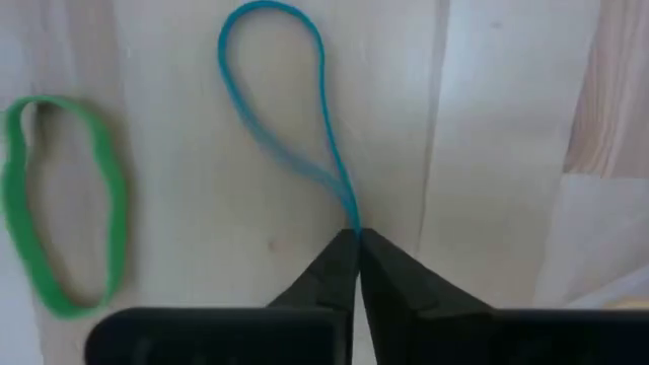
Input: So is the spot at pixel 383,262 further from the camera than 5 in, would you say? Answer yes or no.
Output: no
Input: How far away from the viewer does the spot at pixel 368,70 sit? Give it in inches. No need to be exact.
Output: ~4 in
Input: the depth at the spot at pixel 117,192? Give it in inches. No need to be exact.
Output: ~4 in
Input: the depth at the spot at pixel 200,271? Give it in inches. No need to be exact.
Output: ~4 in
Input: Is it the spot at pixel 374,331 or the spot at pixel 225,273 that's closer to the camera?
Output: the spot at pixel 374,331
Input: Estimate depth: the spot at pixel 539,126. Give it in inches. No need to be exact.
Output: ~4 in
